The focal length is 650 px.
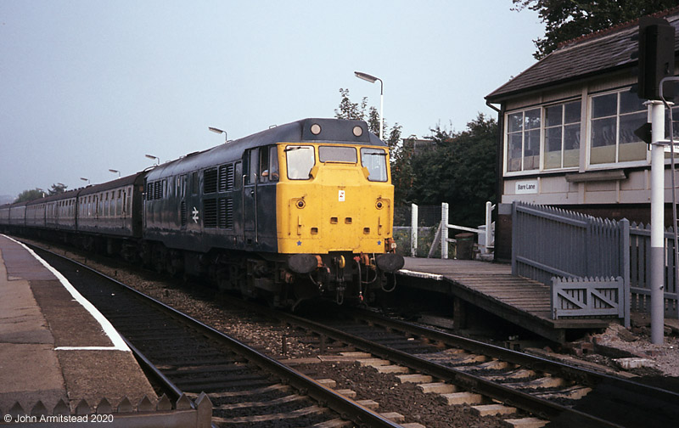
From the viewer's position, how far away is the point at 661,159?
29.7ft

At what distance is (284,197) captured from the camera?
11008 millimetres

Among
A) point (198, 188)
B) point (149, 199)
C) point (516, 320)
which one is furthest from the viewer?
point (149, 199)

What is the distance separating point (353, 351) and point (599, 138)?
29.5 ft

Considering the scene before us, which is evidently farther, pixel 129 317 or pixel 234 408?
pixel 129 317

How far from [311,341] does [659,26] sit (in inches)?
261

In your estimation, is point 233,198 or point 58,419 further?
point 233,198

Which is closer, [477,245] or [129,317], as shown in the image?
[129,317]

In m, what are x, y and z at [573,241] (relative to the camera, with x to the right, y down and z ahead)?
(3.95, 0.47, 10.95)

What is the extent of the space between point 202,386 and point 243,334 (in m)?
3.49

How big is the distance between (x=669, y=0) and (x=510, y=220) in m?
15.5

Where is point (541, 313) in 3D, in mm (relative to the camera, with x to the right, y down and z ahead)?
(2992, 1474, 9578)

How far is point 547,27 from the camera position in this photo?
32594 mm

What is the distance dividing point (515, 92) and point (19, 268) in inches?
593

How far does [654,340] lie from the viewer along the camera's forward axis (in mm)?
8828

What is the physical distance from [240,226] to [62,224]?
3082cm

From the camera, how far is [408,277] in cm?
1382

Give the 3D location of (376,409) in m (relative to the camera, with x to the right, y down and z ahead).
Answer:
(0.36, 1.91, 6.32)

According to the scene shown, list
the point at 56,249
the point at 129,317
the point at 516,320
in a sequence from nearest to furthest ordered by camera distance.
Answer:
the point at 516,320, the point at 129,317, the point at 56,249

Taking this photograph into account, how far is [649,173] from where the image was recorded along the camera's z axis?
13.6 m

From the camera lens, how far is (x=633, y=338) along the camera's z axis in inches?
358

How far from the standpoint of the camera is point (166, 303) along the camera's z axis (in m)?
14.7

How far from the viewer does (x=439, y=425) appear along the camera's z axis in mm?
5926
